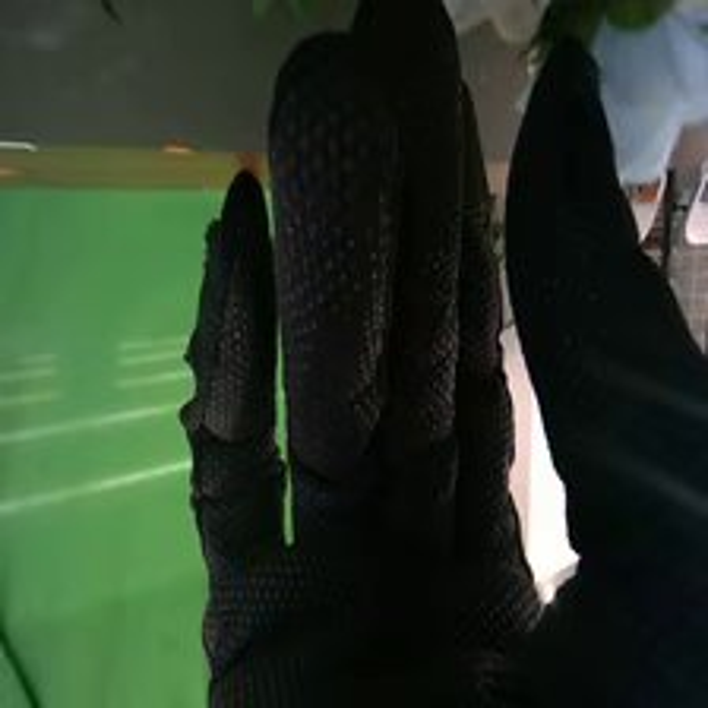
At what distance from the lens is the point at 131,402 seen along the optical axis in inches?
43.24

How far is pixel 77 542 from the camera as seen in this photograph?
3.546 ft

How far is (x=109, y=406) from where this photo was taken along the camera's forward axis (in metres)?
1.079

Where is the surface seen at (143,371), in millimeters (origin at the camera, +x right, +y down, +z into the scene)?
(-664, 34, 1103)

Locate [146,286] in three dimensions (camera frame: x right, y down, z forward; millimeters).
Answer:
(-645, -114, 1088)

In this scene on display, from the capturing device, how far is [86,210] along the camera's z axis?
1.020 metres

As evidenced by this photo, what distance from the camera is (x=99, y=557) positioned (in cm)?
110.5

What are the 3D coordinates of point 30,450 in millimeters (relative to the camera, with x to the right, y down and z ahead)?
(-940, 159, 1017)

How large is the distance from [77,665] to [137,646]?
0.532 feet

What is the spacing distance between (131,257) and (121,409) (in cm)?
26.4

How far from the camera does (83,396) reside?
1.053 metres

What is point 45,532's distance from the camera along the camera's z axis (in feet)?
3.446

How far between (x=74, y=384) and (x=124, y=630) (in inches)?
18.62

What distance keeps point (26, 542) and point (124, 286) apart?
50.1 cm

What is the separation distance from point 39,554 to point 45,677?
22.1cm

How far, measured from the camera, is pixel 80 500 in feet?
3.525

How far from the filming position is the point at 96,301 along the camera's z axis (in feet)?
3.428

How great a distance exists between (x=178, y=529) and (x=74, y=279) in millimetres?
525
